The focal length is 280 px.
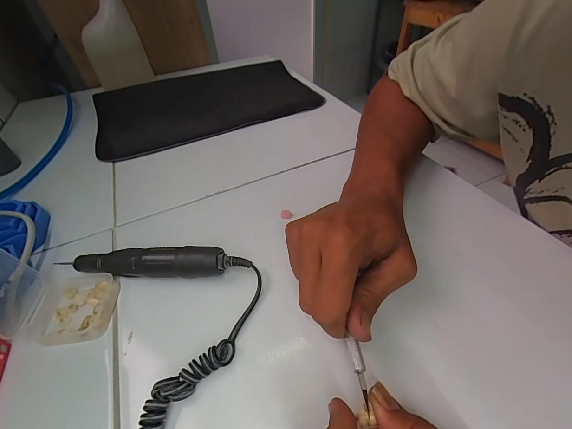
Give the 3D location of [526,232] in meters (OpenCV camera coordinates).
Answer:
(0.251, 0.019, 0.288)

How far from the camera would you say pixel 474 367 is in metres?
0.20

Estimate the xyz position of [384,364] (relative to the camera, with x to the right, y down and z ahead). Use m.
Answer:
(0.071, 0.109, 0.200)

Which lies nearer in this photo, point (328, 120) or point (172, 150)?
point (172, 150)

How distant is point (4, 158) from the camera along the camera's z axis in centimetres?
39.6

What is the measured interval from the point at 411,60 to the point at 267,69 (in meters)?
0.39

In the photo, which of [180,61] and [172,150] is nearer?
[172,150]

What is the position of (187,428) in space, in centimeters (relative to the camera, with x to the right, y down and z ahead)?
(-6.4, 14.0, 18.0)

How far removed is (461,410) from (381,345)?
0.06m

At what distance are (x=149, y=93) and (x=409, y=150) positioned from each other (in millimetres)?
467

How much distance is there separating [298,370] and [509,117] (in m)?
0.26

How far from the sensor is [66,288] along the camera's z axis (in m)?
0.25

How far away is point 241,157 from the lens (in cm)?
46.1

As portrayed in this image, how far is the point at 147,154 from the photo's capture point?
41.7 cm

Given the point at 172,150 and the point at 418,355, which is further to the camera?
the point at 172,150

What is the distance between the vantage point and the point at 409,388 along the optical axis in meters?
0.19

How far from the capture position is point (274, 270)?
0.27 metres

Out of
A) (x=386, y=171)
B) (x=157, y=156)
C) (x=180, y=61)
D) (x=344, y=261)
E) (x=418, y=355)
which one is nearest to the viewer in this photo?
(x=344, y=261)

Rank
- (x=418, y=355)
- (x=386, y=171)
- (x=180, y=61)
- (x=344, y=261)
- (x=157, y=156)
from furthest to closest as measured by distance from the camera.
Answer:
1. (x=180, y=61)
2. (x=157, y=156)
3. (x=386, y=171)
4. (x=418, y=355)
5. (x=344, y=261)

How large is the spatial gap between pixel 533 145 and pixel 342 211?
0.17 m

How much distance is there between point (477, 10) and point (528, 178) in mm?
156

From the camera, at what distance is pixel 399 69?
1.115 ft

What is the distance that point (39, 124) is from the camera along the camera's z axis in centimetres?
54.3
